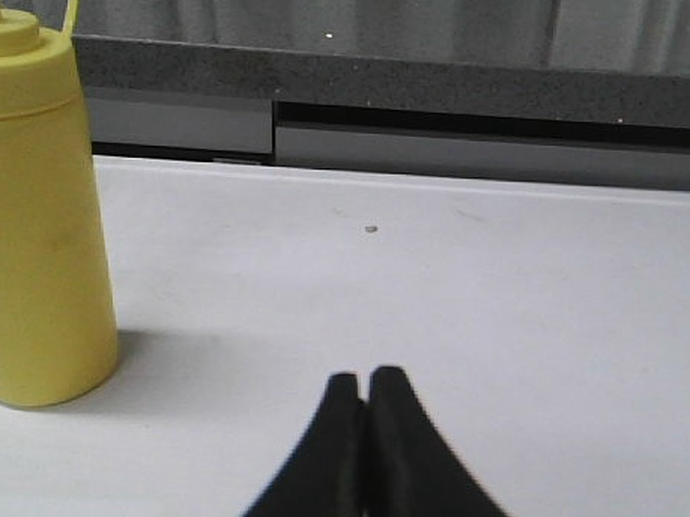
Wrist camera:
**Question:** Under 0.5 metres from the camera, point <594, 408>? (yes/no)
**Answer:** Yes

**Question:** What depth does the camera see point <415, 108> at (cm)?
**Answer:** Roughly 54.9 centimetres

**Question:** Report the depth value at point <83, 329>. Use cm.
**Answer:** Roughly 34.1 centimetres

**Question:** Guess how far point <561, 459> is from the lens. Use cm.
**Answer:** Roughly 33.8 centimetres

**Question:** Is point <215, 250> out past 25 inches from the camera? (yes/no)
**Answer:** No

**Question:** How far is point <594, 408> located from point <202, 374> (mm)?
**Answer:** Roughly 195 millimetres

